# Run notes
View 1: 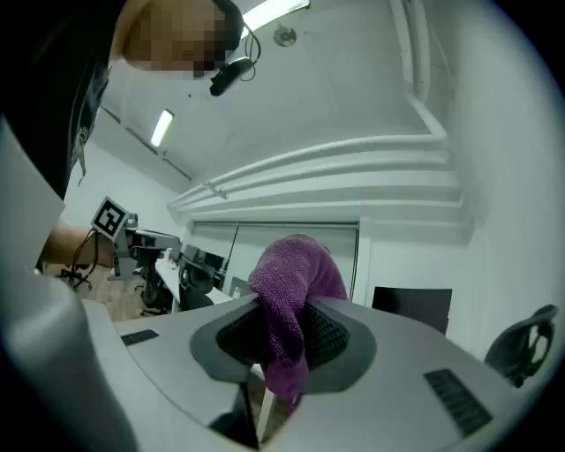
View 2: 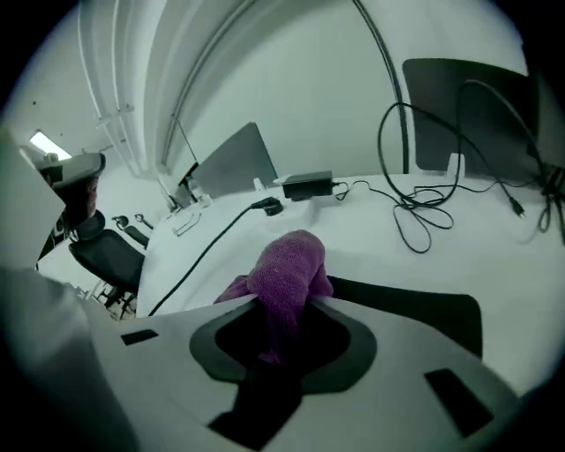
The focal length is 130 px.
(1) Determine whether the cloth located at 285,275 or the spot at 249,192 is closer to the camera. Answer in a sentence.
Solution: The nearer one is the cloth located at 285,275.
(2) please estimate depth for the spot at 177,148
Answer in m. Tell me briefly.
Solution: Looks like 1.35 m.
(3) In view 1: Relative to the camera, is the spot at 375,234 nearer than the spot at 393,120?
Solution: yep
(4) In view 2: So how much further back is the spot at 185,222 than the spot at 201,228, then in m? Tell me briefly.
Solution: Approximately 0.23 m.
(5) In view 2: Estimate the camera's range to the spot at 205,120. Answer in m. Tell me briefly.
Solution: 0.82 m from the camera.
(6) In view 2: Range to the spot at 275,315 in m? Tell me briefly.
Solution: 0.08 m, roughly.
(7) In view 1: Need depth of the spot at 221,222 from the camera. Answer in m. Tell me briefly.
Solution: Estimated at 2.36 m.
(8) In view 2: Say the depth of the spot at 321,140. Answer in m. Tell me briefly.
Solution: Looks like 0.54 m.
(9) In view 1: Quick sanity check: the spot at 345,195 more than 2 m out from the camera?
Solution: nope
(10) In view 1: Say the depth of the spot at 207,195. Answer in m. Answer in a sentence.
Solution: I'd say 1.90 m.
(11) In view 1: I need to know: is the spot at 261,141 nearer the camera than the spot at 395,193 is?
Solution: nope
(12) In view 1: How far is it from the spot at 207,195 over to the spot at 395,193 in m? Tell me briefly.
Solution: ~2.40 m
